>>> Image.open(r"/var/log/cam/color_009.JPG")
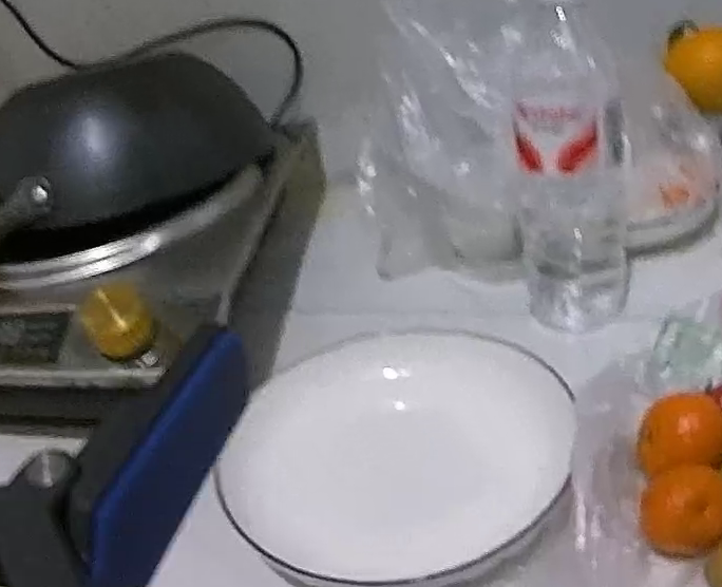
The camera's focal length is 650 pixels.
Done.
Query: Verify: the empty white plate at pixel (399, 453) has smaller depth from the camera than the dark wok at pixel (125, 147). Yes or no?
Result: Yes
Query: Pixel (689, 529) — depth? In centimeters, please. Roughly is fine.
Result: Roughly 22 cm
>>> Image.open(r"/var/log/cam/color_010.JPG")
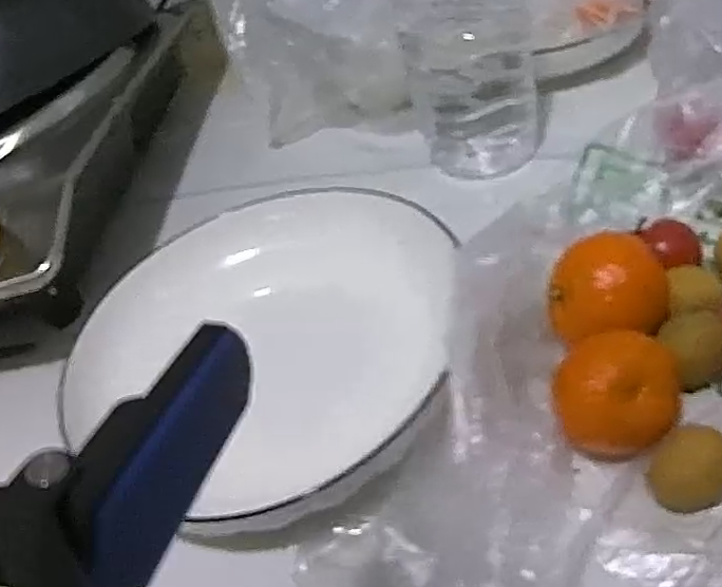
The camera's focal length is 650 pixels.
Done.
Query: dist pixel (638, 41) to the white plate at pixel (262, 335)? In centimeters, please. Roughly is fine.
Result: Roughly 34 cm
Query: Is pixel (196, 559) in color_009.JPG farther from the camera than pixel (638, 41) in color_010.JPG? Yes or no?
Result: No
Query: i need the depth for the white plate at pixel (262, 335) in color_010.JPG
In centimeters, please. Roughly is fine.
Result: Roughly 28 cm
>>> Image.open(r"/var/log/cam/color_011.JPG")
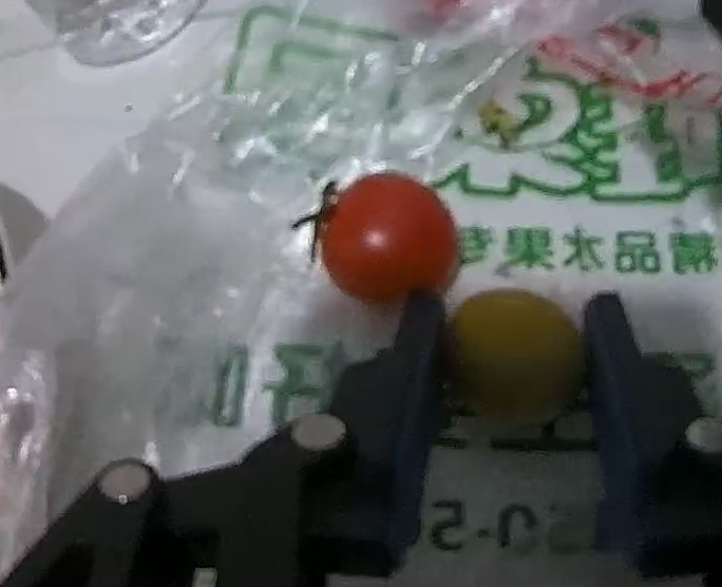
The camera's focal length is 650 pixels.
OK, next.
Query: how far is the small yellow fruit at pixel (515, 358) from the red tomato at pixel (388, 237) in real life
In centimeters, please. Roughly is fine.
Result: Roughly 3 cm
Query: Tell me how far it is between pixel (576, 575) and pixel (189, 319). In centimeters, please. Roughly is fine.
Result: Roughly 9 cm
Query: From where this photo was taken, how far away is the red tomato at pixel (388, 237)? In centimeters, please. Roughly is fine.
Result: Roughly 12 cm
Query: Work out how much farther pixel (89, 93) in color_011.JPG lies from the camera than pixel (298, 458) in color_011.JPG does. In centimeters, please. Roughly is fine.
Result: Roughly 11 cm
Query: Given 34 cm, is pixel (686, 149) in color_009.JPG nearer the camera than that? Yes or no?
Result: No
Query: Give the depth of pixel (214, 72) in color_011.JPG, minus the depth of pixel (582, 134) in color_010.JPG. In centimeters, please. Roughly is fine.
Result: -19 cm
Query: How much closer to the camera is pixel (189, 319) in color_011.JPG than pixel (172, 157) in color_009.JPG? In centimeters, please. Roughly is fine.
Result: 34 cm
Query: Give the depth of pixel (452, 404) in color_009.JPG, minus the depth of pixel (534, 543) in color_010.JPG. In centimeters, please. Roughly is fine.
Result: 18 cm
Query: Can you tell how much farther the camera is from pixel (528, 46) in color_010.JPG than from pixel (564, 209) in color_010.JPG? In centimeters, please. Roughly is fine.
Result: Roughly 5 cm
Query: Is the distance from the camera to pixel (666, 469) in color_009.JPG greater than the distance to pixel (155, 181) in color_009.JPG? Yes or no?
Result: No
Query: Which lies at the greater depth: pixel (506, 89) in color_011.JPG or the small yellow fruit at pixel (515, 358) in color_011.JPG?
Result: Pixel (506, 89) in color_011.JPG
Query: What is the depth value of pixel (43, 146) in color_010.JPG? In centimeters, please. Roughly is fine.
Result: Roughly 35 cm
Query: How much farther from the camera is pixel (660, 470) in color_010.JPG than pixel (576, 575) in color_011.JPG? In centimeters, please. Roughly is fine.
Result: 6 cm
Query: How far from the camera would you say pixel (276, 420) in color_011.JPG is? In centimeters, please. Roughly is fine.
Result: Roughly 13 cm
